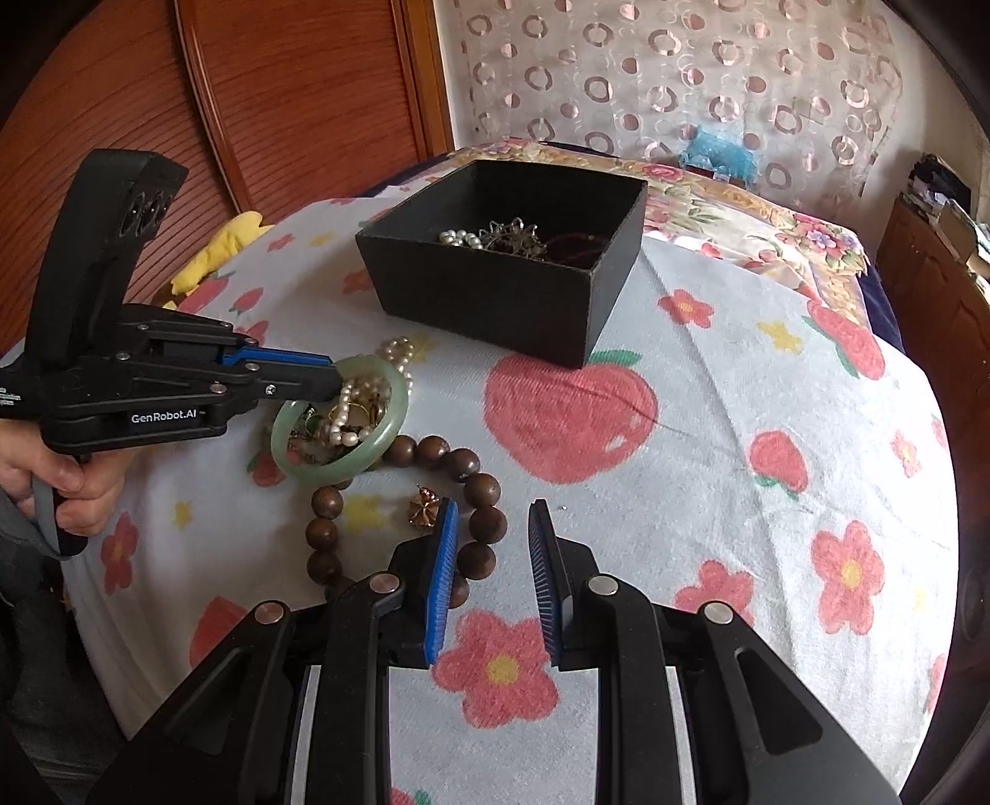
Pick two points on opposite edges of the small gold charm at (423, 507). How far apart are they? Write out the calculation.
Actual size ≈ 1.6 cm
Opposite edges: (420, 526), (427, 487)
Size in the image = √((427 − 420)² + (526 − 487)²) = 40 px
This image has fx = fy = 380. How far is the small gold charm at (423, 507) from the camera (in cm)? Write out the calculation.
Distance = focal length × actual size ÷ size in the image = 380 × 1.6 ÷ 40 = 15.2 cm
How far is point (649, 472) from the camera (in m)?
0.144
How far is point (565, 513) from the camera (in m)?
0.139
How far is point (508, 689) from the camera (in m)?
0.104
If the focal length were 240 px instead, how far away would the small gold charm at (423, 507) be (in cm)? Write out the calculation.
Distance = focal length × actual size ÷ size in the image = 240 × 1.6 ÷ 40 = 9.6 cm
